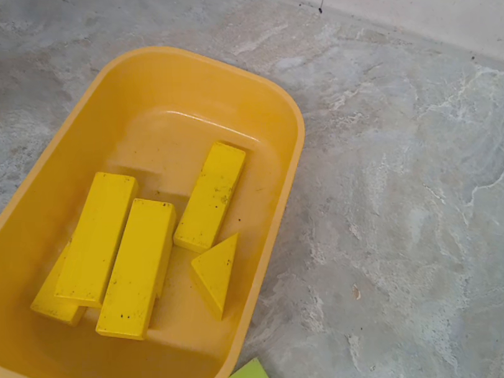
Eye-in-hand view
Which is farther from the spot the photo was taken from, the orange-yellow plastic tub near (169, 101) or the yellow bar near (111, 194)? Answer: The orange-yellow plastic tub
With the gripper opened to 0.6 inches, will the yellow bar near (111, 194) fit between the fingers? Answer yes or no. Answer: No
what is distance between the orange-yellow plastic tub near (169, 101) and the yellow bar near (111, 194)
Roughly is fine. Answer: 4 inches
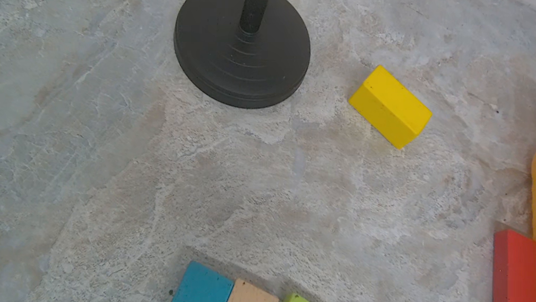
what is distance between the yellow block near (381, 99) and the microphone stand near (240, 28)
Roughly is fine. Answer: 5 inches
